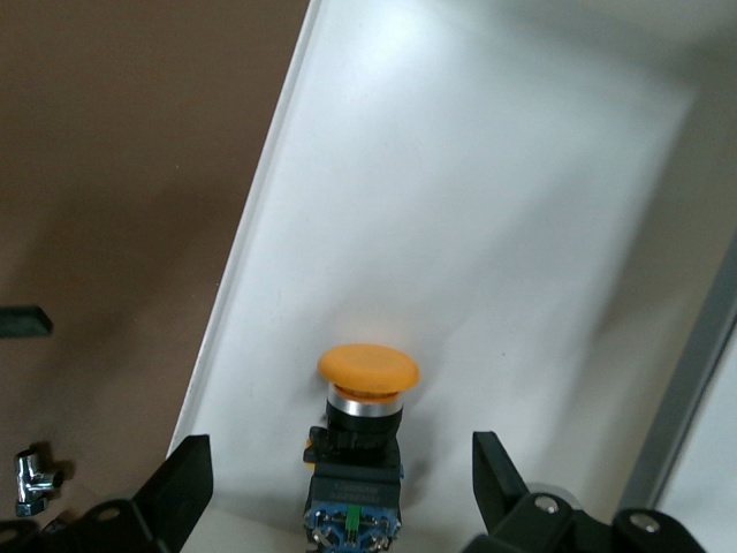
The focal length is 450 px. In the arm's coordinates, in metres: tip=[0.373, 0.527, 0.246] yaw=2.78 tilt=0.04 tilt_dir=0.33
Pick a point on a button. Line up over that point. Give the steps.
Button: at (341, 493)
Spot straight below the gripper: (342, 435)
Gap right in the picture: about -0.001 m
Gap up in the picture: about -0.024 m
Picture right, in the arm's axes = (cos(yaw), sin(yaw)) = (cos(2.78), sin(2.78)) = (-0.935, 0.354)
Picture up, in the arm's axes = (-sin(yaw), cos(yaw)) = (-0.354, -0.935)
Move = gap right * picture right + gap up * picture up = -0.001 * (-0.935, 0.354) + (-0.024) * (-0.354, -0.935) = (0.009, 0.022) m
Goal = tip + move = (0.373, 0.527) + (0.009, 0.022) = (0.382, 0.549) m
Length of the move = sqrt(0.009^2 + 0.022^2) = 0.024 m
Lined up before moving (within 0.02 m)? 0.024 >= 0.02, so no
